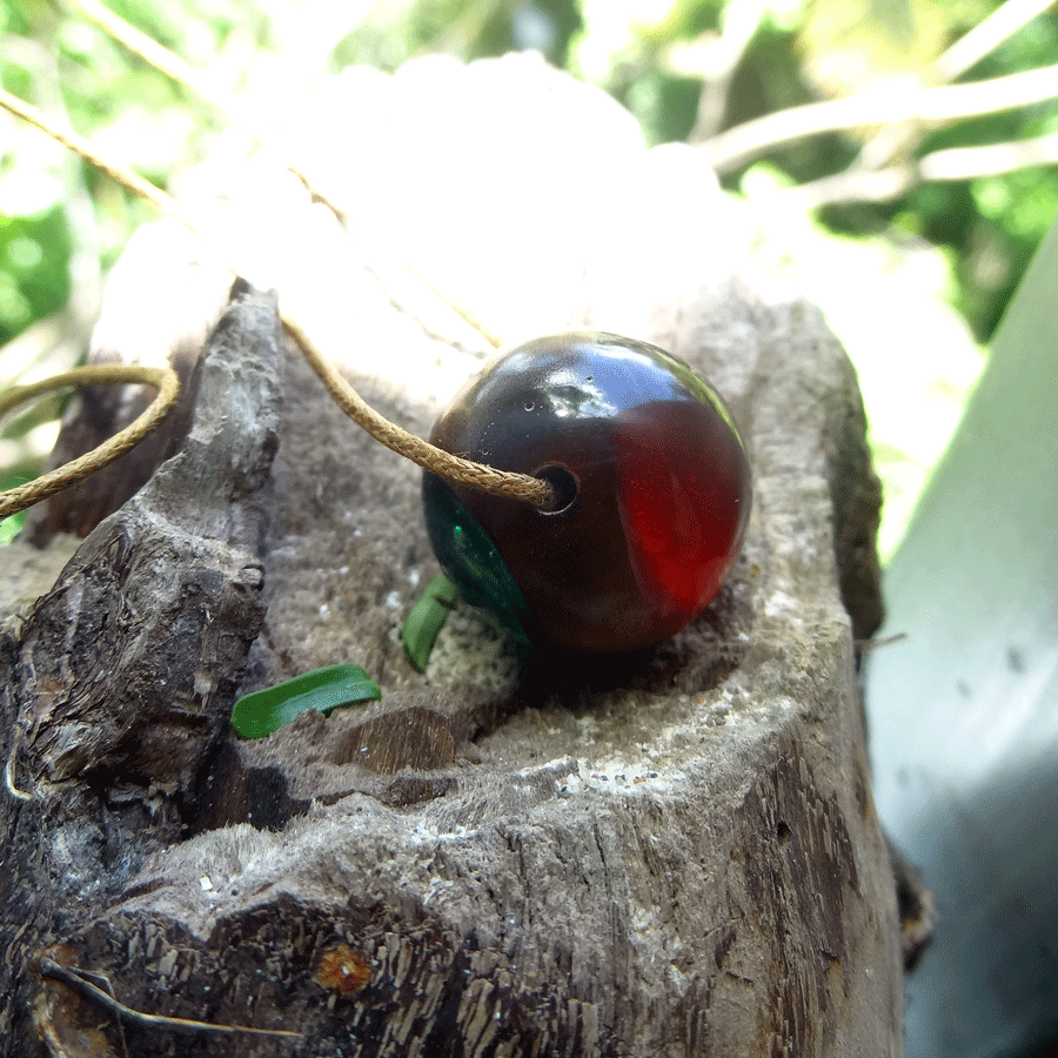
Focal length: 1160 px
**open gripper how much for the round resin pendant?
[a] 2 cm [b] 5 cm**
a

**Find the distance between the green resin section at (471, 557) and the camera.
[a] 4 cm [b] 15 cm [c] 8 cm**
c

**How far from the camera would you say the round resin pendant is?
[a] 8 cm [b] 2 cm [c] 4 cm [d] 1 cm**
a

